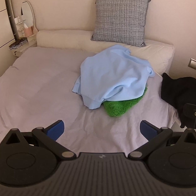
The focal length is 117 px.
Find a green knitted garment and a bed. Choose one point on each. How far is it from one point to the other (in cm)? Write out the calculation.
Green knitted garment: at (118, 106), depth ≈ 53.4 cm
Bed: at (34, 86), depth ≈ 70.9 cm
Difference in the image plane ≈ 56.0 cm
Depth difference = 70.9 - 53.4 = 17.5 cm
Total distance = √(difference in the image plane² + depth difference²) = √(56.0² + 17.5²) = 58.7 cm
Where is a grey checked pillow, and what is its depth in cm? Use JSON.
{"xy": [120, 19], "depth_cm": 66.3}
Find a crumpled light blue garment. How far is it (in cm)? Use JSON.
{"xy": [114, 74], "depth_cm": 63.1}
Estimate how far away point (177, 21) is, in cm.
58.1
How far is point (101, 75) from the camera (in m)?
0.667
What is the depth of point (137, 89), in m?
0.547
